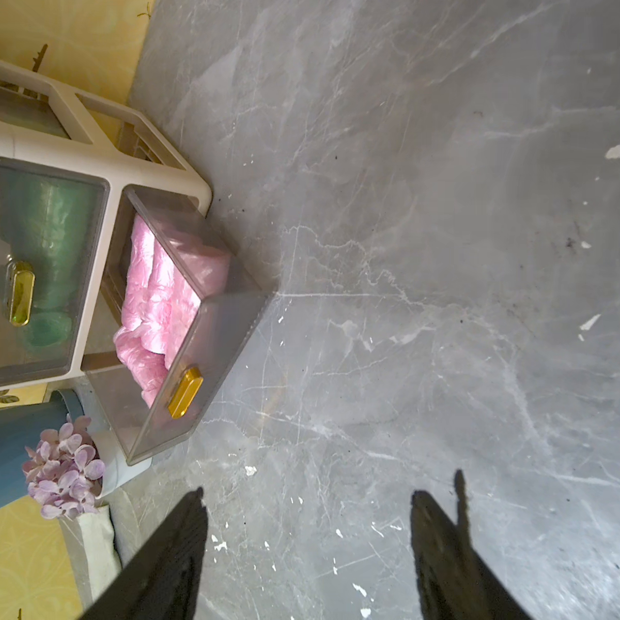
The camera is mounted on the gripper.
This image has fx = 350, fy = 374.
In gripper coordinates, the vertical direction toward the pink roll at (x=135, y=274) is down.
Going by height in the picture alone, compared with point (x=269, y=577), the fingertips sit higher.
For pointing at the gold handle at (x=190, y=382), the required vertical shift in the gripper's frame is down.
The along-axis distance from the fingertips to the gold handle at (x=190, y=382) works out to 147 mm.
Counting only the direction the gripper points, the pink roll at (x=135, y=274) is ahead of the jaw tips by 230 mm.
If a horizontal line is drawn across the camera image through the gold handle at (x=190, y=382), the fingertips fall below it.
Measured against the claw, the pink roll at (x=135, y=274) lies left.
